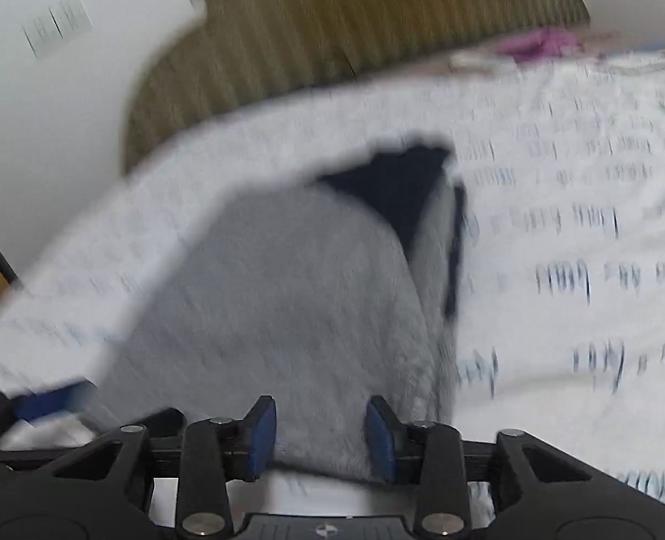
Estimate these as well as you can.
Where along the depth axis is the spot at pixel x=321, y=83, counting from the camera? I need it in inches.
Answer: 41.2in
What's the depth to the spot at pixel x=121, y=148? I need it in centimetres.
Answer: 89.8cm
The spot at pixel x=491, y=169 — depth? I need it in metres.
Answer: 0.303m
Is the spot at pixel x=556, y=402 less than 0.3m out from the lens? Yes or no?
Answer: Yes
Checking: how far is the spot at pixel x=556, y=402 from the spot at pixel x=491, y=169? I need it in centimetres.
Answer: 21.2cm
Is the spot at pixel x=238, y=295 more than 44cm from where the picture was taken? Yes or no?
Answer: No
